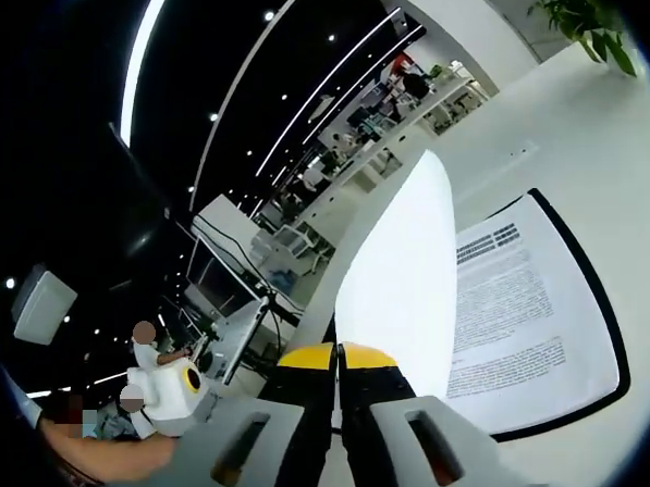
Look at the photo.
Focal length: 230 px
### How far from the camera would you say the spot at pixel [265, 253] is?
3.96m

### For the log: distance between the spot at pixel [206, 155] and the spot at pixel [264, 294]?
3.38m

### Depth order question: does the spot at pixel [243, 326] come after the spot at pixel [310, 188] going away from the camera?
Nope

